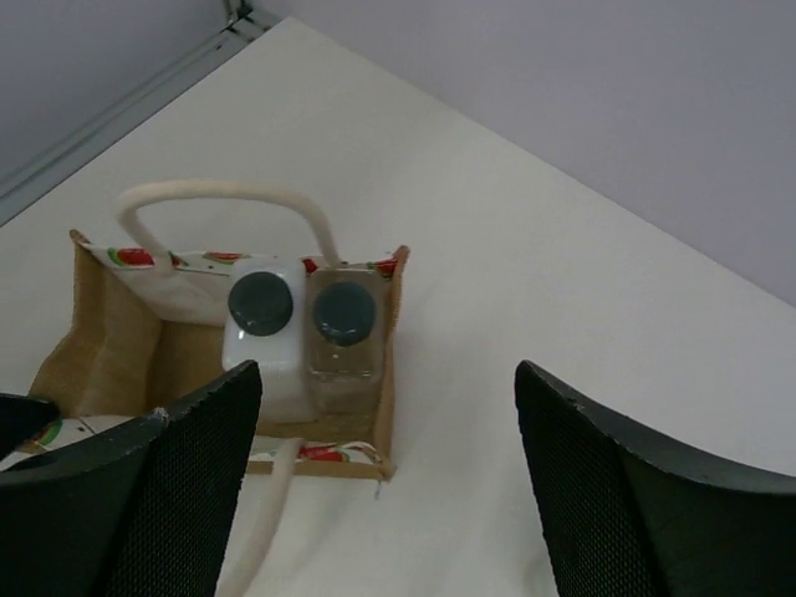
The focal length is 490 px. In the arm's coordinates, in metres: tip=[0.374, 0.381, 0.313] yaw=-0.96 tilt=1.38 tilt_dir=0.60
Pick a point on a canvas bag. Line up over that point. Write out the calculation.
Canvas bag: at (139, 347)
Going straight down, the gripper lands at: (359, 496)
Offset right in the picture: about -0.171 m
Offset up in the picture: about 0.092 m
Picture right, in the arm's axes = (cos(yaw), sin(yaw)) = (cos(-0.96), sin(-0.96)) = (0.574, -0.819)
Picture up, in the arm's axes = (-sin(yaw), cos(yaw)) = (0.819, 0.574)
Move = offset right * picture right + offset up * picture up = -0.171 * (0.574, -0.819) + 0.092 * (0.819, 0.574) = (-0.023, 0.193) m
Target = tip + move = (0.374, 0.381) + (-0.023, 0.193) = (0.351, 0.574) m
Distance to move = sqrt((-0.023)^2 + 0.193^2) = 0.194 m
Lined up already (within 0.02 m)? 0.194 >= 0.02, so no
